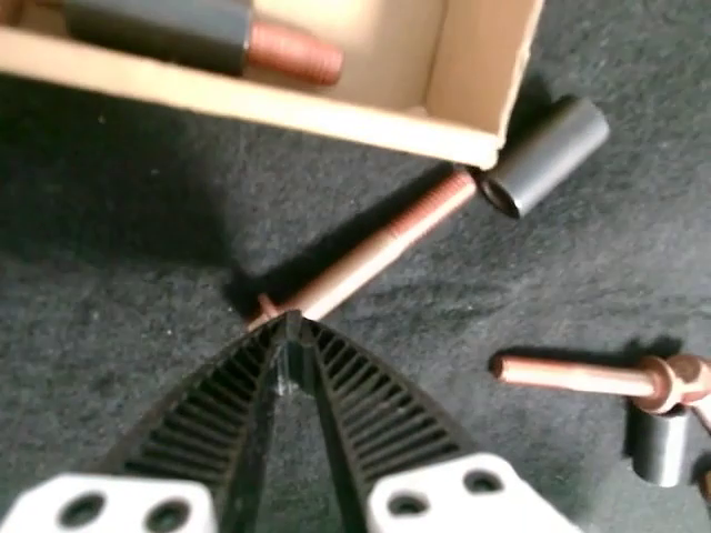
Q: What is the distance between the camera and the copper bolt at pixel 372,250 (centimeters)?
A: approx. 13 centimeters
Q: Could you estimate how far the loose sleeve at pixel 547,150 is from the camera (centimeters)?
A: approx. 13 centimeters
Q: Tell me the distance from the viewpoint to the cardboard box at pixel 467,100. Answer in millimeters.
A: approx. 116 millimeters
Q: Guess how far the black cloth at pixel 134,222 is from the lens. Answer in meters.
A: approx. 0.12 meters
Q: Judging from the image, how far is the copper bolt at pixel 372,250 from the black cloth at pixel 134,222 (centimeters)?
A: approx. 6 centimeters
